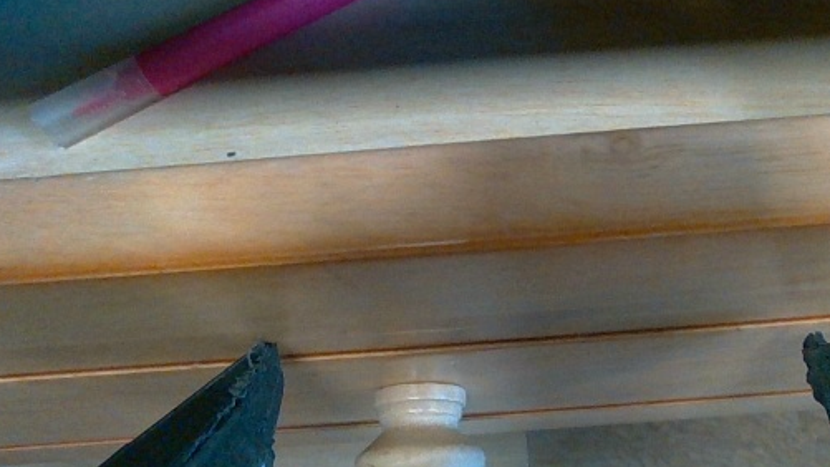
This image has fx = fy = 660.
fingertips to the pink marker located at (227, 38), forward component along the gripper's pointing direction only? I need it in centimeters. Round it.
13 centimeters or so.
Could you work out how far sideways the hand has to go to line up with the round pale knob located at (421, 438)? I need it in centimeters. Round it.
Something like 2 centimeters left.
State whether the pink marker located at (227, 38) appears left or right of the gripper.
For the pink marker located at (227, 38), it's left.
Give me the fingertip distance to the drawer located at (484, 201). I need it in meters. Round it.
That's about 0.04 meters.
